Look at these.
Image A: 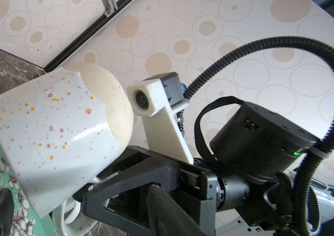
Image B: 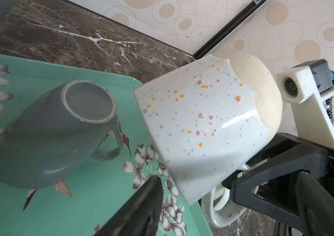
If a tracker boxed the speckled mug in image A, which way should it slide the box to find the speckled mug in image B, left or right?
Right.
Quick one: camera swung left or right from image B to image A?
Right.
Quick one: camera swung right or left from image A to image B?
Left.
